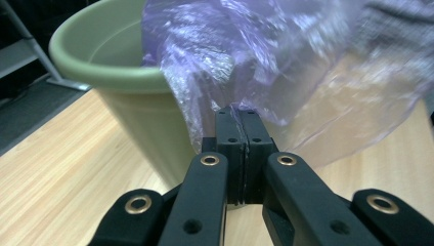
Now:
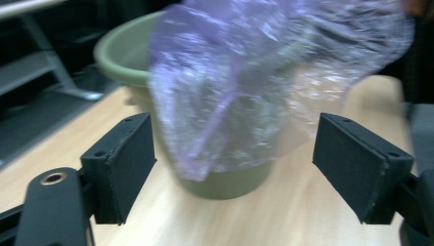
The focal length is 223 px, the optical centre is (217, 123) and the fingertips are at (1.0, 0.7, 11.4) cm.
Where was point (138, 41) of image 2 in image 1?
[110, 27]
